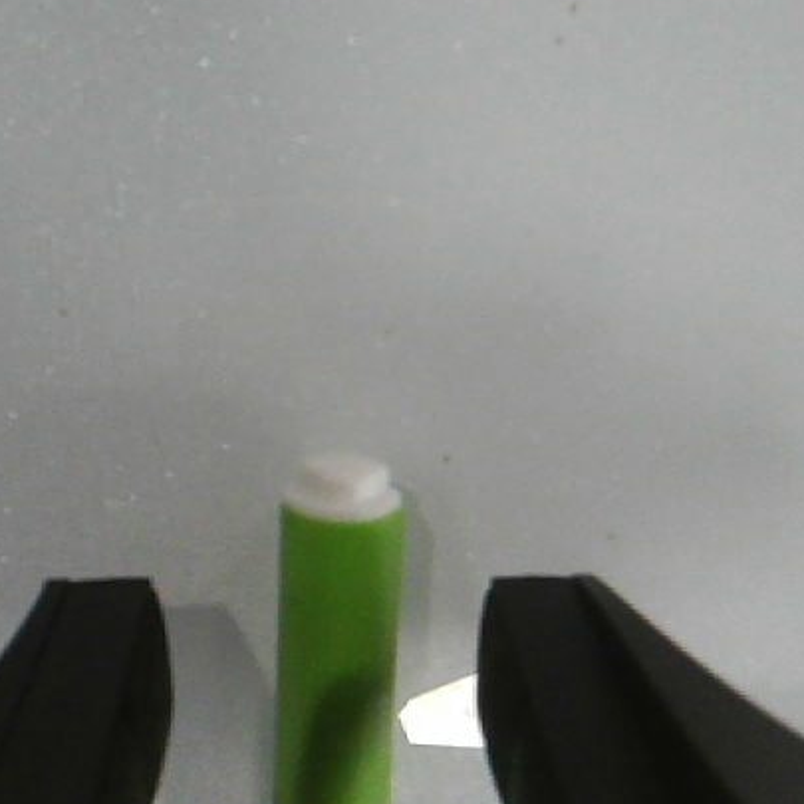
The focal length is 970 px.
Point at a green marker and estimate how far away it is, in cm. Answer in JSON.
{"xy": [342, 507], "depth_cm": 12.2}
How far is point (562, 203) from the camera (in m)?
0.13
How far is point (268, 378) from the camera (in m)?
0.13
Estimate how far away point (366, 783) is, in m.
0.13
